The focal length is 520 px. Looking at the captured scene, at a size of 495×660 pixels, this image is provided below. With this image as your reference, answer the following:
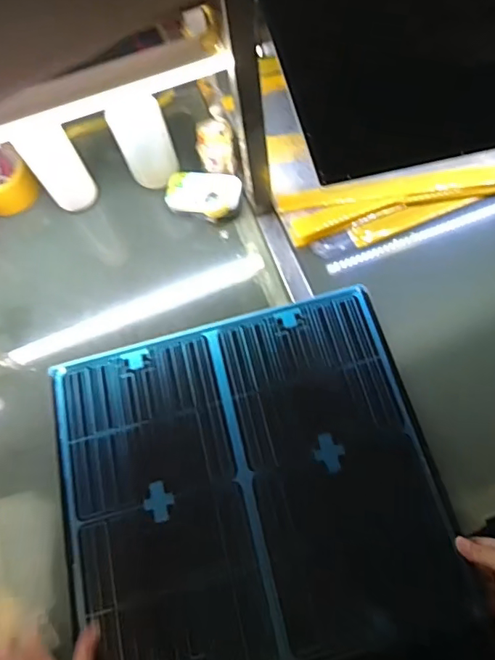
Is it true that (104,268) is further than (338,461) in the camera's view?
Yes

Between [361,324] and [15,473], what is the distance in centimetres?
48.6

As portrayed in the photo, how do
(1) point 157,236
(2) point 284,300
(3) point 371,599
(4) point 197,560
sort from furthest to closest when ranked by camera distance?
(1) point 157,236 → (2) point 284,300 → (4) point 197,560 → (3) point 371,599

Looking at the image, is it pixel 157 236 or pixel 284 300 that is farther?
pixel 157 236

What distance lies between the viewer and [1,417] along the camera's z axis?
0.706m

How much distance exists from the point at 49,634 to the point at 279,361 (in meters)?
0.406

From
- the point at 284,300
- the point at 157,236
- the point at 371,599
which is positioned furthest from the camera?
the point at 157,236

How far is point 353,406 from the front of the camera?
2.217ft

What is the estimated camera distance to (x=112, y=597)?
2.047 feet

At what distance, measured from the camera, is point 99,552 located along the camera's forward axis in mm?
642

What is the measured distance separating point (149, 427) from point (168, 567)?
0.544 ft

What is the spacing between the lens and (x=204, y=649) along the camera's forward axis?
0.597 metres

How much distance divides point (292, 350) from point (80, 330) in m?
0.512

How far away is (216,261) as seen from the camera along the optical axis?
2.631ft

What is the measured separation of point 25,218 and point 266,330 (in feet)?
1.512

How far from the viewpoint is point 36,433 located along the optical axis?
696 millimetres

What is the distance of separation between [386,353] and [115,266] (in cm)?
52.6

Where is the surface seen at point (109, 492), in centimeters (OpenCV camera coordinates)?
(-16.8, 19.9, 66.7)

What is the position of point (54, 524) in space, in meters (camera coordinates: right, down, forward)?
(-0.230, 0.232, 0.656)

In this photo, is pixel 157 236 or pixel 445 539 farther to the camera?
pixel 157 236

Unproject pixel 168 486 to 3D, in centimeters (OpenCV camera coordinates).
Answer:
(-9.6, 19.1, 66.2)

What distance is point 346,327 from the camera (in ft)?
2.350

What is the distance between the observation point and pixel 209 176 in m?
0.789
